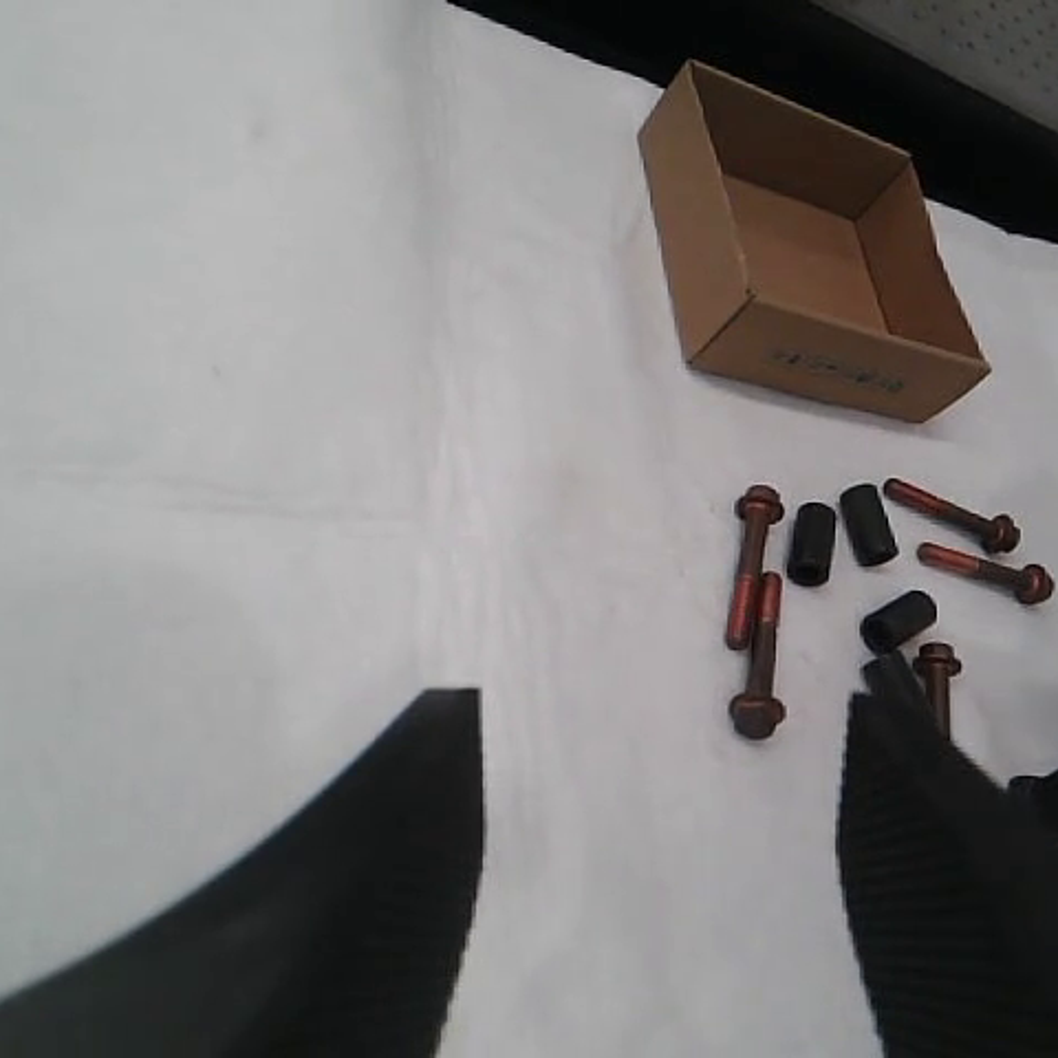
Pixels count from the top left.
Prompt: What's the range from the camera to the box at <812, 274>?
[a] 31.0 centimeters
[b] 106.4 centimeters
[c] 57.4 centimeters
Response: c

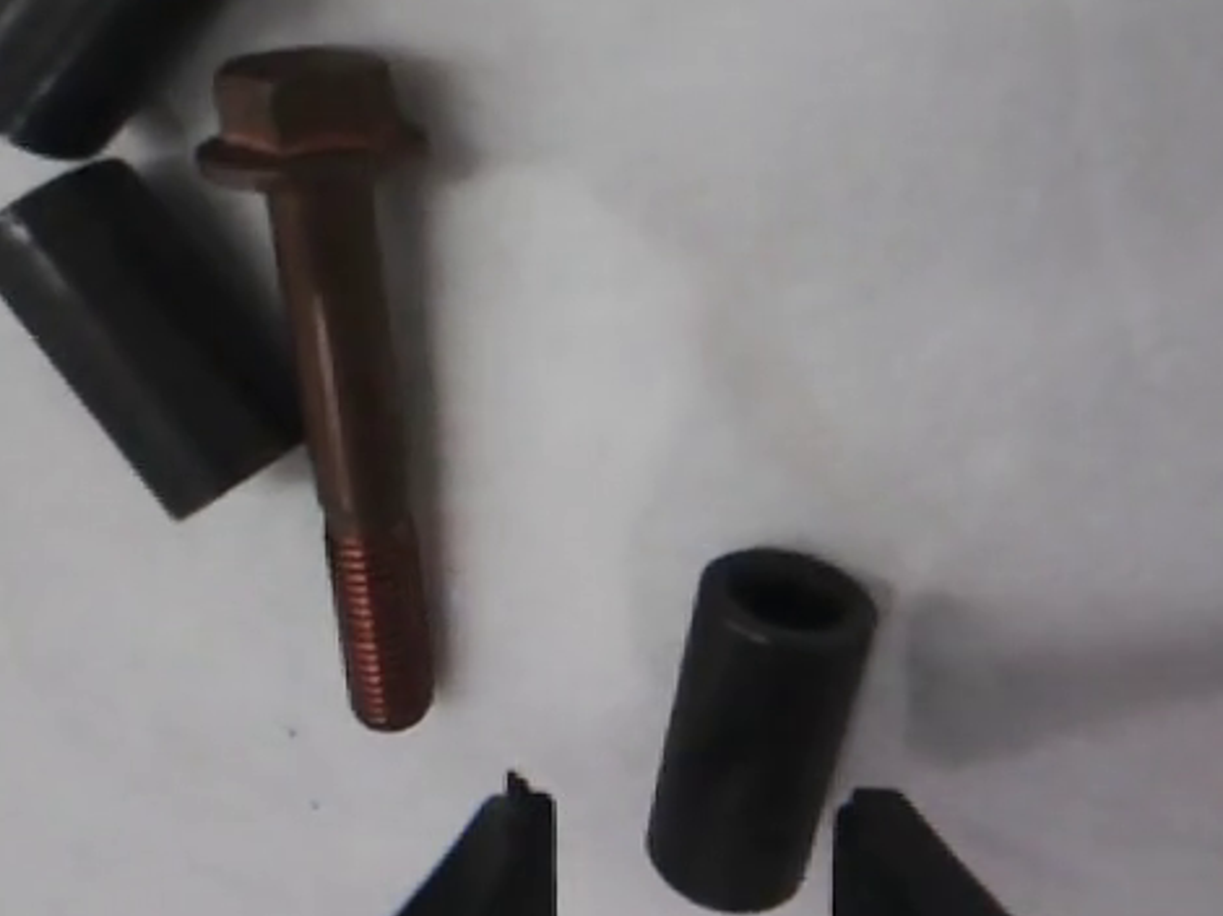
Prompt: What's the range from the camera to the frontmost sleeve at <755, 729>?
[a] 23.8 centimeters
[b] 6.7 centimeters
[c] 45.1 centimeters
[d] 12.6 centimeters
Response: d

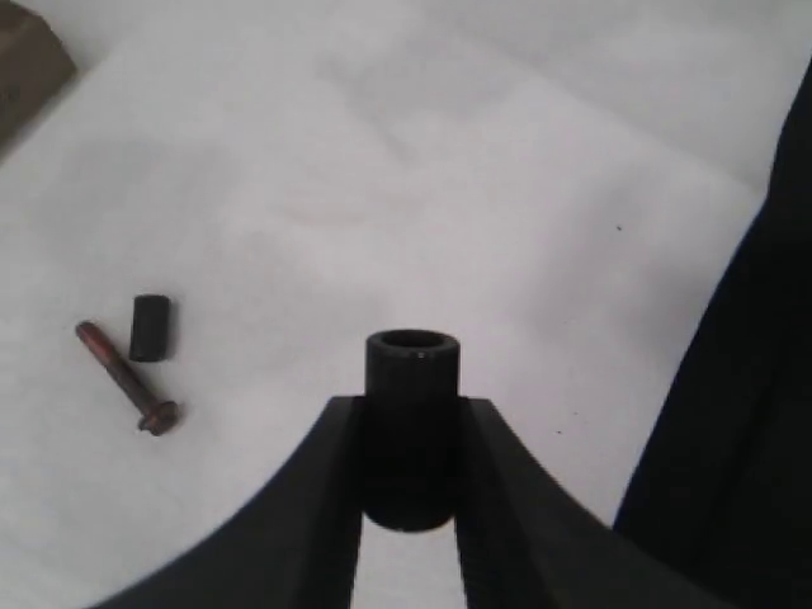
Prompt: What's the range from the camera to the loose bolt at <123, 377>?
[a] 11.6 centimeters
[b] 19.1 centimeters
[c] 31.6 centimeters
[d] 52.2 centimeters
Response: c

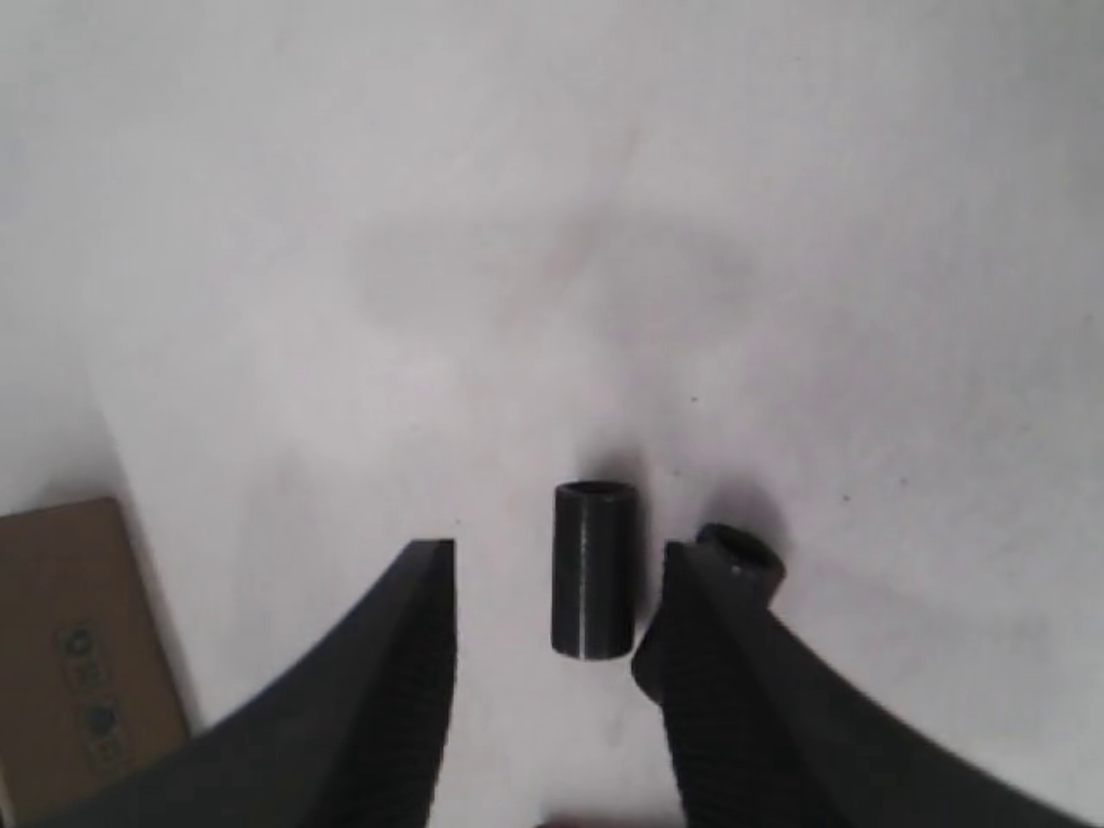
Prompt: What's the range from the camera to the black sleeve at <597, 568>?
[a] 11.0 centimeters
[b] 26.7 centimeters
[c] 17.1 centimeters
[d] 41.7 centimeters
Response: c

